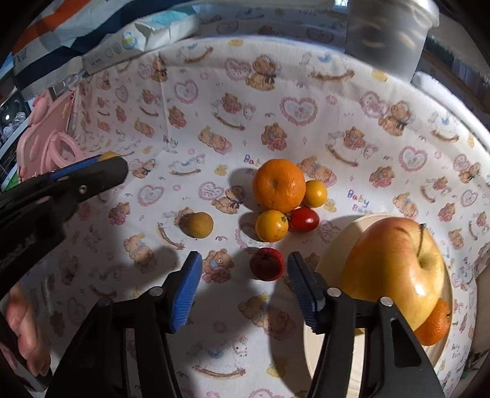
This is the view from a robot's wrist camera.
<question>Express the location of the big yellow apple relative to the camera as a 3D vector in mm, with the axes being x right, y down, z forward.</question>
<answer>(83, 30, 76)</answer>
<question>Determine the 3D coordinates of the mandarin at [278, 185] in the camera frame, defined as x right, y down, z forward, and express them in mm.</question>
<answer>(28, -17, 157)</answer>
